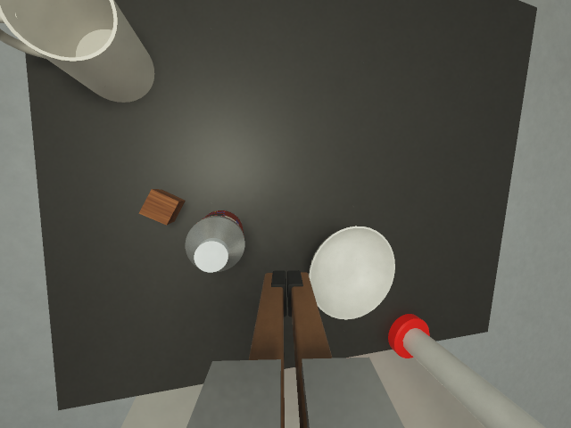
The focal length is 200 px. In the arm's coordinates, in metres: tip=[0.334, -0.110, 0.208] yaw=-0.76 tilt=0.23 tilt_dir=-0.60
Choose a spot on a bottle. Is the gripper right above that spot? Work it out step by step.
Bottle: at (213, 247)
Spot straight below the gripper: (259, 234)
Error right in the picture ≈ -0.057 m
Error up in the picture ≈ 0.021 m (as if seen from straight overhead; perspective puts the point's pixel below the landing spot)
Picture right, in the arm's axes = (cos(yaw), sin(yaw)) = (cos(-0.76), sin(-0.76)) = (0.725, -0.689)
Picture up, in the arm's axes = (-sin(yaw), cos(yaw)) = (0.689, 0.725)
Move = error right × picture right + error up × picture up = -0.057 × (0.725, -0.689) + 0.021 × (0.689, 0.725) = (-0.027, 0.054) m
Target = tip + move = (0.334, -0.110) + (-0.027, 0.054) = (0.307, -0.056) m
Distance to move = √((-0.027)² + 0.054²) = 0.060 m
Lined up (within 0.02 m)? 0.060 ≥ 0.02, so no
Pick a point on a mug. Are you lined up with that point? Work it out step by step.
Mug: at (80, 37)
Spot straight below the gripper: (259, 234)
Error right in the picture ≈ -0.214 m
Error up in the picture ≈ 0.266 m
Picture right, in the arm's axes = (cos(yaw), sin(yaw)) = (cos(-0.76), sin(-0.76)) = (0.725, -0.689)
Picture up, in the arm's axes = (-sin(yaw), cos(yaw)) = (0.689, 0.725)
Move = error right × picture right + error up × picture up = -0.214 × (0.725, -0.689) + 0.266 × (0.689, 0.725) = (0.028, 0.340) m
Target = tip + move = (0.334, -0.110) + (0.028, 0.340) = (0.362, 0.230) m
Distance to move = √(0.028² + 0.340²) = 0.341 m
Lined up (within 0.02 m)? 0.341 ≥ 0.02, so no
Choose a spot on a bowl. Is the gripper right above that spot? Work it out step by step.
Bowl: at (351, 272)
Spot straight below the gripper: (259, 234)
Error right in the picture ≈ 0.175 m
Error up in the picture ≈ -0.086 m
Picture right, in the arm's axes = (cos(yaw), sin(yaw)) = (cos(-0.76), sin(-0.76)) = (0.725, -0.689)
Picture up, in the arm's axes = (-sin(yaw), cos(yaw)) = (0.689, 0.725)
Move = error right × picture right + error up × picture up = 0.175 × (0.725, -0.689) + (-0.086) × (0.689, 0.725) = (0.068, -0.183) m
Target = tip + move = (0.334, -0.110) + (0.068, -0.183) = (0.402, -0.293) m
Distance to move = √(0.068² + (-0.183)²) = 0.195 m
Lined up (within 0.02 m)? 0.195 ≥ 0.02, so no
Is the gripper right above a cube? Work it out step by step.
Cube: at (161, 206)
Spot straight below the gripper: (259, 234)
Error right in the picture ≈ -0.130 m
Error up in the picture ≈ 0.054 m
Picture right, in the arm's axes = (cos(yaw), sin(yaw)) = (cos(-0.76), sin(-0.76)) = (0.725, -0.689)
Picture up, in the arm's axes = (-sin(yaw), cos(yaw)) = (0.689, 0.725)
Move = error right × picture right + error up × picture up = -0.130 × (0.725, -0.689) + 0.054 × (0.689, 0.725) = (-0.057, 0.129) m
Target = tip + move = (0.334, -0.110) + (-0.057, 0.129) = (0.277, 0.019) m
Distance to move = √((-0.057)² + 0.129²) = 0.141 m
Lined up (within 0.02 m)? 0.141 ≥ 0.02, so no
